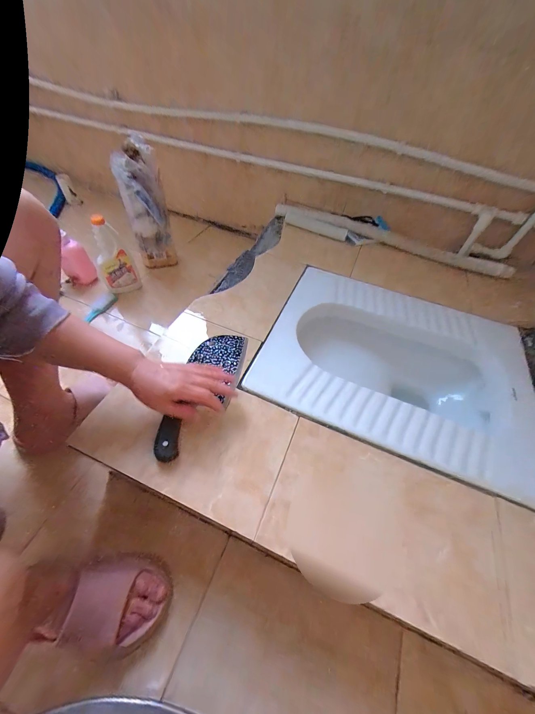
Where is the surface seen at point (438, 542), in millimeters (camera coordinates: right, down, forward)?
(224, 243, 337)

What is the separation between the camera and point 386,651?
385mm

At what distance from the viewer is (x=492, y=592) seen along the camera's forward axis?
309 mm

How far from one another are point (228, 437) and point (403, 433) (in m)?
0.279

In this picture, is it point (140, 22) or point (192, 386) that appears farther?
point (140, 22)

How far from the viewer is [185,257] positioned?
3.362 feet

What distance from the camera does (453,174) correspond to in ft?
2.145

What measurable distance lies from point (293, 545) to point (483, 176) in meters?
0.895

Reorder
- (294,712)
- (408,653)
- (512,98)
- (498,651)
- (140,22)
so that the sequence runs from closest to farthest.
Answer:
1. (498,651)
2. (294,712)
3. (408,653)
4. (512,98)
5. (140,22)

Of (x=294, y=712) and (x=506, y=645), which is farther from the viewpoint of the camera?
(x=294, y=712)

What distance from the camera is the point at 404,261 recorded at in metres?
0.754

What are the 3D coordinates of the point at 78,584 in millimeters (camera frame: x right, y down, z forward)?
(-263, 317, 359)

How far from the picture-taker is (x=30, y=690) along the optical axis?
0.307 meters

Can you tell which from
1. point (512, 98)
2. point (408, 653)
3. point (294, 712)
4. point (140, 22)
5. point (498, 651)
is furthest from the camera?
point (140, 22)

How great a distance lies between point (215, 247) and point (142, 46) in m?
0.548

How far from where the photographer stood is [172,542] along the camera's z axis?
0.461 metres

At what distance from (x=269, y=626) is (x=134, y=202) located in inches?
39.58

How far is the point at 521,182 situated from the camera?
623 millimetres

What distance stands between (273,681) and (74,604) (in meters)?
0.292

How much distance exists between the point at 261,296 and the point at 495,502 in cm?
56.6

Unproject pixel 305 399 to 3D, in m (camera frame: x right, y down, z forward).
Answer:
(0.066, 0.073, 0.442)

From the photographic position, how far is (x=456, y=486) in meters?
0.376

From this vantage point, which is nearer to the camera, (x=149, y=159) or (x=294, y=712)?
(x=294, y=712)
